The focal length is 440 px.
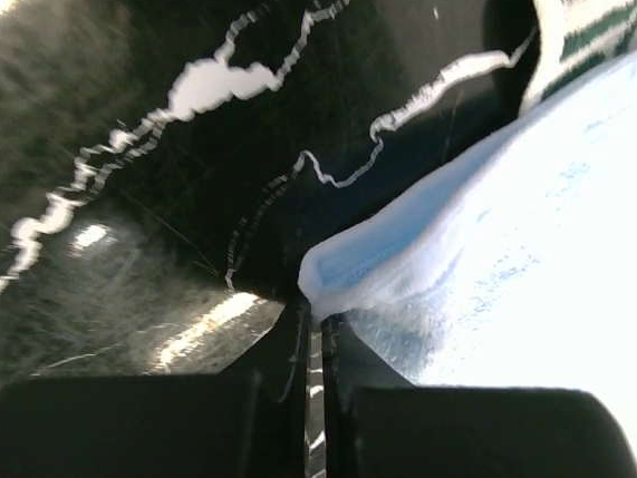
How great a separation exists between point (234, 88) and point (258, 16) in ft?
0.058

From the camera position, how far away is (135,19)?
9.8cm

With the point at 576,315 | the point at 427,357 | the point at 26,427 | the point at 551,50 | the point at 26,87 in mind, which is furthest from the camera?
the point at 576,315

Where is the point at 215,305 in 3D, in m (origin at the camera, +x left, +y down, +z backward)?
(0.034, 0.022, -0.142)

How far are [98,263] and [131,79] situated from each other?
0.051m

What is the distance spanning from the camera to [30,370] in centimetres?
13.1

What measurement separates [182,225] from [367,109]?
63mm

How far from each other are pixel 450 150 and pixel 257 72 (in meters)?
0.068

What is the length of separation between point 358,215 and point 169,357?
80mm

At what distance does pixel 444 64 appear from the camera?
128mm

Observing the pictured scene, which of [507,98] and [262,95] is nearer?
[262,95]

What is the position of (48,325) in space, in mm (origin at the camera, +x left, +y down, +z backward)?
(79, 26, -126)

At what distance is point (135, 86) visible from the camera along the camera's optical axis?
0.105 metres

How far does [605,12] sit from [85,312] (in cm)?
17.6

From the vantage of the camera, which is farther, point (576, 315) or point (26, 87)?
point (576, 315)

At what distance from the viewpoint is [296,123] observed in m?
0.122

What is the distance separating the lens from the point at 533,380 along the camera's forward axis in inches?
8.00

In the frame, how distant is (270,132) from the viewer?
12.0 cm

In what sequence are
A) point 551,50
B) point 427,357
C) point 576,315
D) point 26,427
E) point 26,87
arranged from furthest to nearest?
point 576,315, point 427,357, point 551,50, point 26,87, point 26,427

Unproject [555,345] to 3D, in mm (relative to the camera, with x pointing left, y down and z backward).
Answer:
(-111, 50, -199)

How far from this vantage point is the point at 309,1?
0.108 m

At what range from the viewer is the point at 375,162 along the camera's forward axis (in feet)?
0.446
